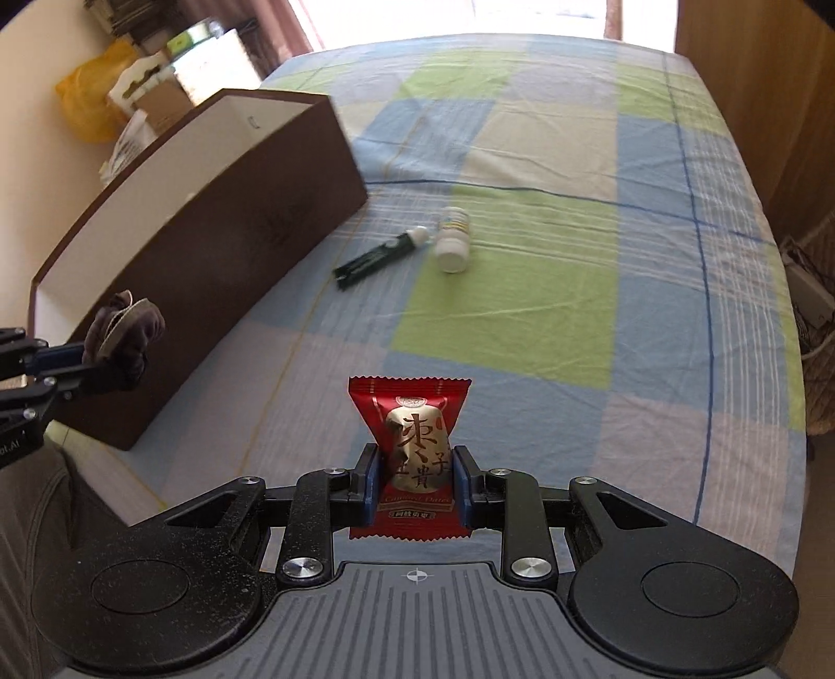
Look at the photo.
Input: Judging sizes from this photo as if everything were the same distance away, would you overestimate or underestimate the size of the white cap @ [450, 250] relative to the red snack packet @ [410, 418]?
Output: underestimate
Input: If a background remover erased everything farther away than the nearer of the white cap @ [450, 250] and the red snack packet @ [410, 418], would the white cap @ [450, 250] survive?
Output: no
